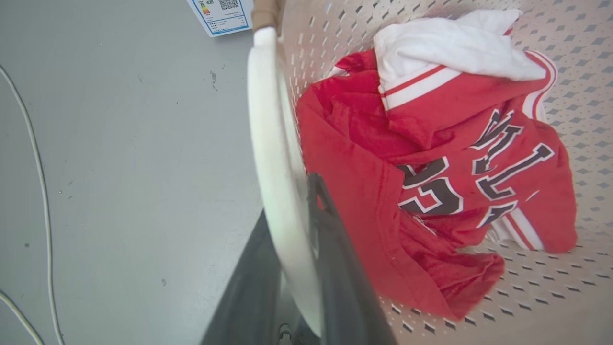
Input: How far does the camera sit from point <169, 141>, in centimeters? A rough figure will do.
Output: roughly 30 centimeters
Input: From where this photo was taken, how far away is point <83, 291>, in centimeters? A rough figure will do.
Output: roughly 29 centimeters
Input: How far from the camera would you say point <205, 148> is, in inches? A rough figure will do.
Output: roughly 12 inches
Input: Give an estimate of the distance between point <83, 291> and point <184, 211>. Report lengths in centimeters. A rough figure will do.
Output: roughly 18 centimeters
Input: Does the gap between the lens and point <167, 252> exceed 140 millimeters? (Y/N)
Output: Y
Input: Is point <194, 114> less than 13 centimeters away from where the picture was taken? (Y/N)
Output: N
